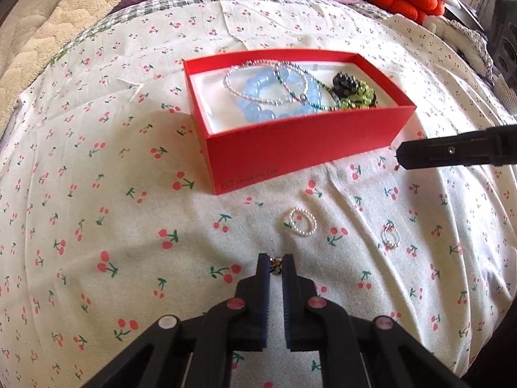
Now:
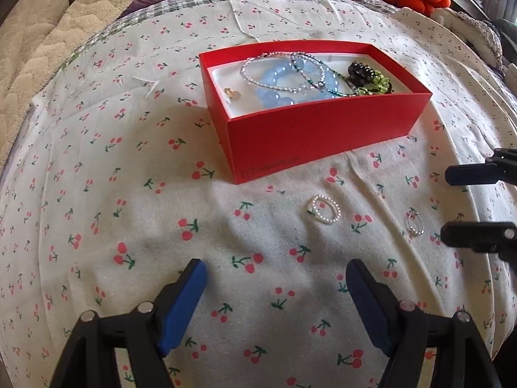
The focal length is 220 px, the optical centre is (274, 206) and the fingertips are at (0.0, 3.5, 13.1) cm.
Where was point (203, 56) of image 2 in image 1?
[187, 63]
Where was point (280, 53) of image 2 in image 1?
[265, 61]
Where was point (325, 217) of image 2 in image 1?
[301, 230]
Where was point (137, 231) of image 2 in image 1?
[119, 240]
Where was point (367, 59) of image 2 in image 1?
[353, 68]
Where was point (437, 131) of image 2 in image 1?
[419, 142]
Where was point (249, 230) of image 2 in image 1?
[228, 242]
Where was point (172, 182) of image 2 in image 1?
[153, 192]
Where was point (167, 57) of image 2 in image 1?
[154, 58]
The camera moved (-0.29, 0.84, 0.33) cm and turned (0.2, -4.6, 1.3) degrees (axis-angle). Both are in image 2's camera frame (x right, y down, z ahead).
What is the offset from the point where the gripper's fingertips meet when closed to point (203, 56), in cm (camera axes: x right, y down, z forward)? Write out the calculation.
Match in image 1: (187, 63)
Lens distortion: too large to triangulate
Depth by eye ≈ 13.3 cm
Right of the camera ≈ -5.4 cm
Down from the camera ≈ -11.4 cm
From the fingertips = (right, down, depth) - fingertips = (-5.4, -11.4, 13.3) - (0.0, 3.5, 13.1) = (-5.4, -14.9, 0.2) cm
Would the fingertips close on that exact spot? no
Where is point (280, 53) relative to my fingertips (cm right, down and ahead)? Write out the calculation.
Match in image 1: (265, 61)
Lens distortion: too large to triangulate
Depth by eye ≈ 15.3 cm
Right of the camera ≈ 0.5 cm
Down from the camera ≈ -12.8 cm
From the fingertips = (right, down, depth) - fingertips = (0.5, -12.8, 15.3) - (0.0, 3.5, 13.1) = (0.5, -16.3, 2.2) cm
Would the fingertips close on that exact spot? no
